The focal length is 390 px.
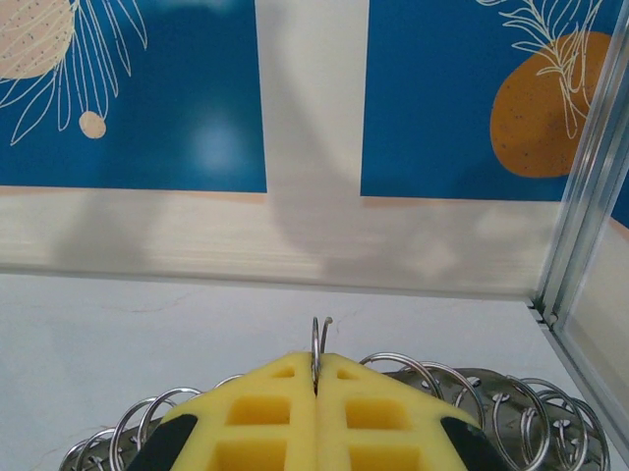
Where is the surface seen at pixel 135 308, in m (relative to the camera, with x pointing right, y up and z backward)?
(-0.232, -0.096, -0.502)

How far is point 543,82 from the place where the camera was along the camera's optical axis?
428mm

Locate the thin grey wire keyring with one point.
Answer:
(315, 339)

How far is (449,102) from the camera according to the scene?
445mm

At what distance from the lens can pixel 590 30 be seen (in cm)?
40.2

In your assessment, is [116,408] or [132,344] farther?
[132,344]

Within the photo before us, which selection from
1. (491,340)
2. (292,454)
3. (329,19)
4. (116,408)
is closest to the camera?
(292,454)

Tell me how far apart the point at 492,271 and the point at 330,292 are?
228mm

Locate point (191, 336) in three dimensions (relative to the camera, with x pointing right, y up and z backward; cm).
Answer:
(-14.4, -11.9, -45.5)

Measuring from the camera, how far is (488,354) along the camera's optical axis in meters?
0.425

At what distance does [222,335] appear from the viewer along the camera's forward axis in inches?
17.98

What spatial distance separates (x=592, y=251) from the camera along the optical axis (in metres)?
0.470

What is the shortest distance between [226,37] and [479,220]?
0.383 m

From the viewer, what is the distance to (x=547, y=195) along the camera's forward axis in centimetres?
48.3

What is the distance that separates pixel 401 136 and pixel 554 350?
307 millimetres

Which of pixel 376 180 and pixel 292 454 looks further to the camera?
pixel 376 180

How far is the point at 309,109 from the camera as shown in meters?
0.463

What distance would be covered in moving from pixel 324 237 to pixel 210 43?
27.8 cm
